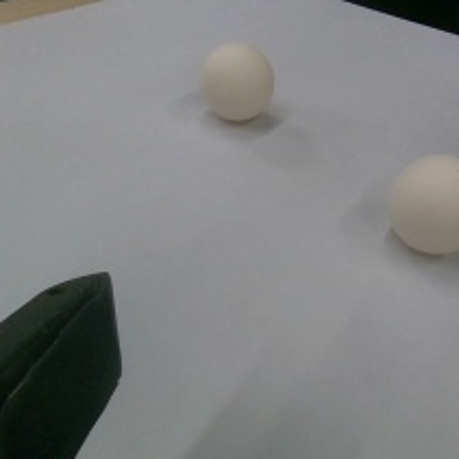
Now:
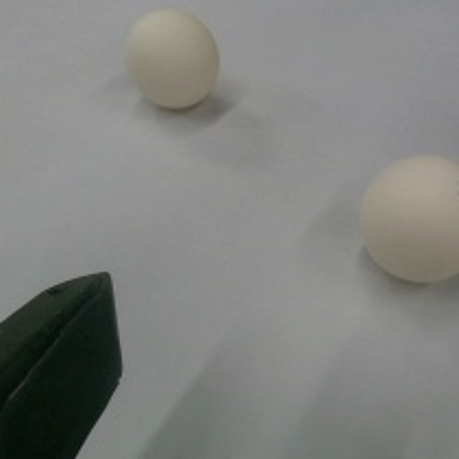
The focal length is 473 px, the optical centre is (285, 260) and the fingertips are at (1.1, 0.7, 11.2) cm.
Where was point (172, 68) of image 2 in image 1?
[238, 87]
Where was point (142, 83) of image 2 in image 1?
[210, 99]
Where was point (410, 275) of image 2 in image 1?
[427, 247]
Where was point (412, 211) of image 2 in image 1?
[430, 194]
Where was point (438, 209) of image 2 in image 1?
[449, 194]
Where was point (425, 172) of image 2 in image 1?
[440, 166]
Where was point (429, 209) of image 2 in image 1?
[443, 194]
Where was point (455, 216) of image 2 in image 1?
out of view
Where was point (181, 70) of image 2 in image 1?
[243, 90]
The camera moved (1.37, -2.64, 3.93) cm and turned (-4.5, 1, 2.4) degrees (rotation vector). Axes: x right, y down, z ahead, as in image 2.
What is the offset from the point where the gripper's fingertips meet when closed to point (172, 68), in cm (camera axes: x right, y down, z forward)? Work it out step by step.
Same point in image 1: (238, 87)
Lens distortion: small
With the camera's turn undone = (238, 87) rotated by (4.5, -1, -2.4) degrees = (220, 46)
Parallax in x = 220 − 172 = 48 px
Pixels from centre = 220 − 285 = -65 px
Depth = (focal length × move right − pixels from centre × move ahead) / parallax = (473 × 1.37 − (-65) × 3.93) / 48 = (648.01 − (-255.45)) / 48 = 903.46 / 48 = 18.8 cm
Right of the camera = (x − centre x) × depth / focal length = (172 − 285) × 18.8 / 473 = -4.5 cm
Down from the camera = (y − centre y) × depth / focal length = (68 − 260) × 18.8 / 473 = -7.6 cm
From the fingertips = (right, down, depth) − fingertips = (-4.5, -7.6, 18.8) − (1.1, 0.7, 11.2) = (-5.6, -8.3, 7.6) cm
Between the fingers? no
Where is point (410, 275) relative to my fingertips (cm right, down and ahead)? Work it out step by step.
Same point in image 1: (427, 247)
Lens distortion: small
With the camera's turn undone = (427, 247) rotated by (4.5, -1, -2.4) degrees = (417, 204)
Parallax in y = 204 − 275 = -71 px
Pixels from centre = 204 − 260 = -56 px
Depth = (focal length × move down − pixels from centre × move ahead) / parallax = (473 × (-2.64) − (-56) × 3.93) / (-71) = (-1248.72 − (-220.08)) / (-71) = -1028.64 / (-71) = 14.5 cm
Right of the camera = (x − centre x) × depth / focal length = (410 − 285) × 14.5 / 473 = 3.8 cm
Down from the camera = (y − centre y) × depth / focal length = (275 − 260) × 14.5 / 473 = 0.5 cm
From the fingertips = (right, down, depth) − fingertips = (3.8, 0.5, 14.5) − (1.1, 0.7, 11.2) = (2.7, -0.2, 3.3) cm
Between the fingers? no
